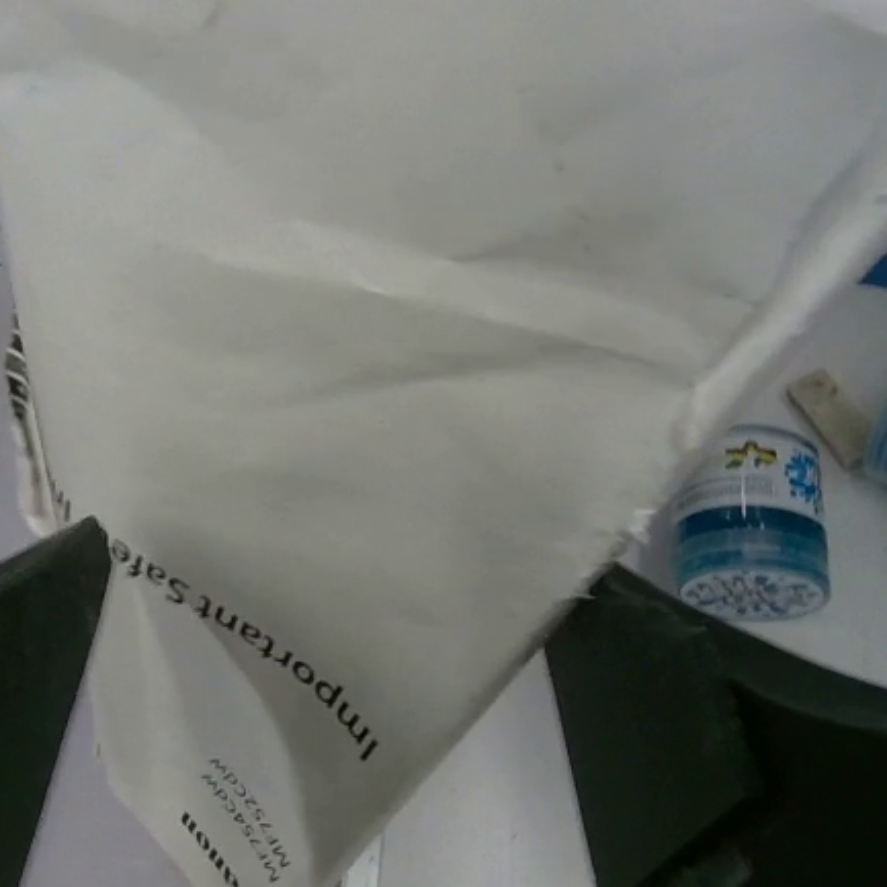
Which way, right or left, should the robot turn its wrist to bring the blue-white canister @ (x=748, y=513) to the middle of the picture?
Right
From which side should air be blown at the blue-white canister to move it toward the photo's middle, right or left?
Right
